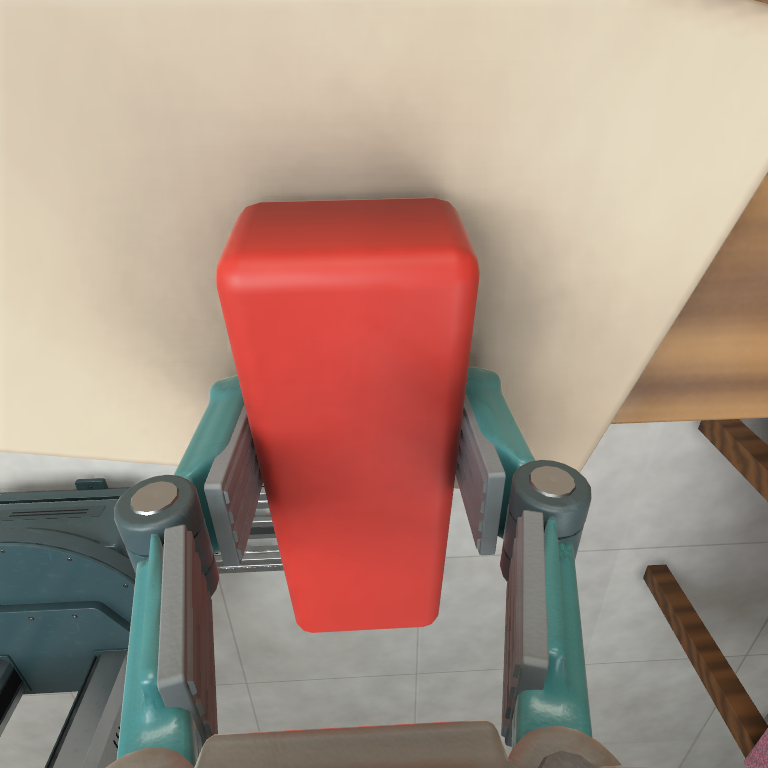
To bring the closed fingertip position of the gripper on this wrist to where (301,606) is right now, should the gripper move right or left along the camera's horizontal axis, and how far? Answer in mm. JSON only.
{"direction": "left", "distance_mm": 19}

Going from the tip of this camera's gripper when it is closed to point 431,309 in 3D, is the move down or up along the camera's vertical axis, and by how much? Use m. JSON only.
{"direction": "up", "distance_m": 0.028}

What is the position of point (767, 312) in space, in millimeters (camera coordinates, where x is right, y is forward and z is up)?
(122, 165, 23)

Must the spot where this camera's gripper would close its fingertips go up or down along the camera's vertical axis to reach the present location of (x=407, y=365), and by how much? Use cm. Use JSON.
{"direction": "up", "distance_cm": 1.7}

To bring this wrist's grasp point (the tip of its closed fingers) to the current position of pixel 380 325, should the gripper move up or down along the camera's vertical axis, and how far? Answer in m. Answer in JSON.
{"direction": "up", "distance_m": 0.025}

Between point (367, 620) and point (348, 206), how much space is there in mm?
131

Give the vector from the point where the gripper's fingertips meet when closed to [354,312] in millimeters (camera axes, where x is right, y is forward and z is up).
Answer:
(1, -39, 27)

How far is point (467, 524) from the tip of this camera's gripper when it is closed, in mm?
1153

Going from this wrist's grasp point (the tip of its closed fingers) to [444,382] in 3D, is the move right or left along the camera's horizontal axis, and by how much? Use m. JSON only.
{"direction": "right", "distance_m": 0.019}

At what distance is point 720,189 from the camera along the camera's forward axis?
0.121m

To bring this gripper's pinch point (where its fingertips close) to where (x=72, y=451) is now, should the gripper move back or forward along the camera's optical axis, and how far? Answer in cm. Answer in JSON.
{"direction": "forward", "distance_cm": 2.9}

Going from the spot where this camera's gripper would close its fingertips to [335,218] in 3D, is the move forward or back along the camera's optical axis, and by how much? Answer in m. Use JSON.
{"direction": "back", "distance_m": 0.031}

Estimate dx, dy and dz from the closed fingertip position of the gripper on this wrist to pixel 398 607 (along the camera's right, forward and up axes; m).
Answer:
(0.011, 0.032, -0.058)

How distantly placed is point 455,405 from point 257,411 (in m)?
0.043

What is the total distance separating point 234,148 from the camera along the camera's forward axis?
0.361ft

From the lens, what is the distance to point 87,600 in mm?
939

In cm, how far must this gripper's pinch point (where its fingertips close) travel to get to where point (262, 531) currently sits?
111.0

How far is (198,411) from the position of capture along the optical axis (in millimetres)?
156

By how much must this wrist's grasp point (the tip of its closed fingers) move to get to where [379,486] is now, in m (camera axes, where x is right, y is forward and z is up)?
(0.006, -0.007, -0.012)

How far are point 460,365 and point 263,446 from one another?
1.90 inches
